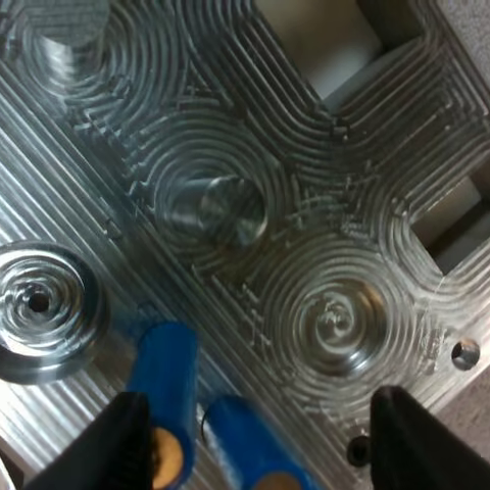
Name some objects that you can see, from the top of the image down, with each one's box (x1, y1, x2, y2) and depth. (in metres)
- blue cylinder: [127, 323, 197, 490]; 0.157 m
- blue cylinder: [204, 396, 314, 490]; 0.155 m

